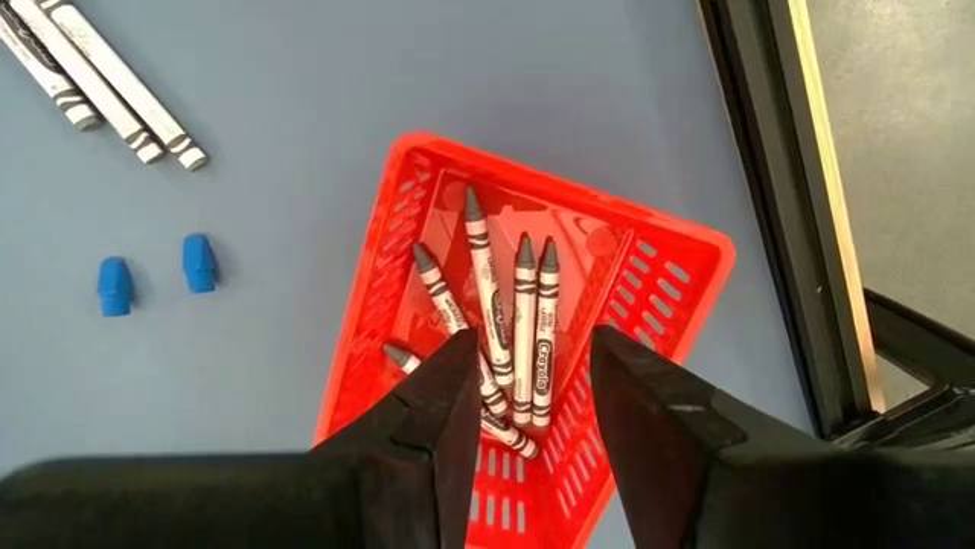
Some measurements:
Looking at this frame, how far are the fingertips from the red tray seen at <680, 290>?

~86 millimetres

